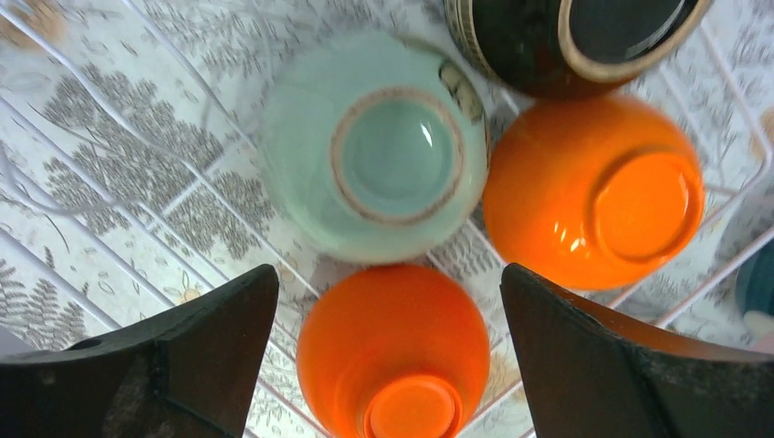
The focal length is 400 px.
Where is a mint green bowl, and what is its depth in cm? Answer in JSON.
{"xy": [374, 134], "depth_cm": 14.5}
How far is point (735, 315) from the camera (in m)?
0.30
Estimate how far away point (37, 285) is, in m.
0.23
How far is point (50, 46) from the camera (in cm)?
20.0
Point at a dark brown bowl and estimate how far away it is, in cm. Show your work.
Position in the image: (562, 49)
Edges: (460, 49), (673, 49)
Apparent size = 673 - 460 = 213 px
True size ≈ 8.3 cm
Distance = focal length · true size / apparent size = 400 · 8.3 / 213 = 15.6 cm
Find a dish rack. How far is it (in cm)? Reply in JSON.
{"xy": [106, 224], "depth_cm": 22.3}
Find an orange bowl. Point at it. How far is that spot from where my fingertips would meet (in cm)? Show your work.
Where the fingertips would meet: pixel (388, 272), depth ≈ 14.9 cm
Orange bowl: pixel (393, 355), depth ≈ 18.2 cm
Forward = object depth - fingertip depth = 18.2 - 14.9 = 3.3 cm
Right of the fingertips ≈ 0.2 cm
Down from the fingertips ≈ 4.2 cm
Total distance = √(forward² + right² + down²) = √(3.3² + 0.2² + 4.2²) = 5.3 cm
